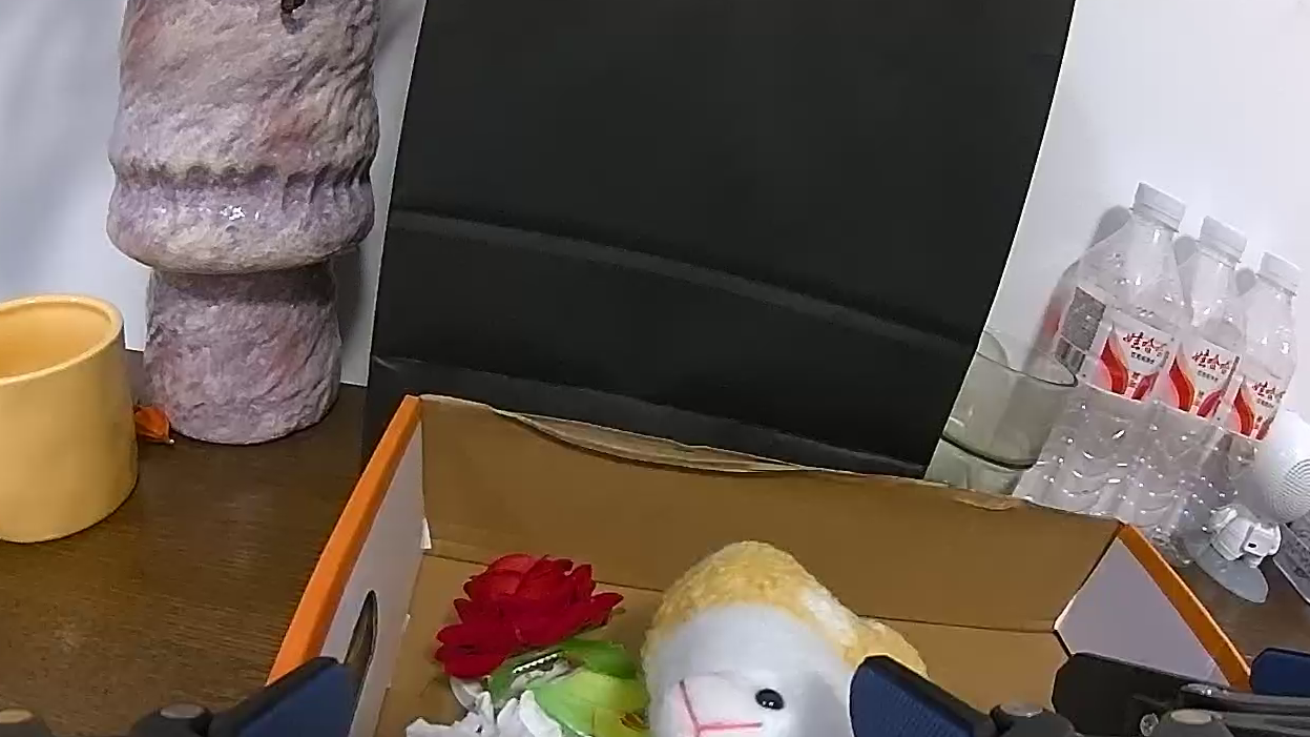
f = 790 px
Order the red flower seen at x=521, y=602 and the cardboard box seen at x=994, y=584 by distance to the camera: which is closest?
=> red flower
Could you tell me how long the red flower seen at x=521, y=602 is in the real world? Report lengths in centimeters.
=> 5.3
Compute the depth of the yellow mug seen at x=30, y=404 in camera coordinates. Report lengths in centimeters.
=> 23.9
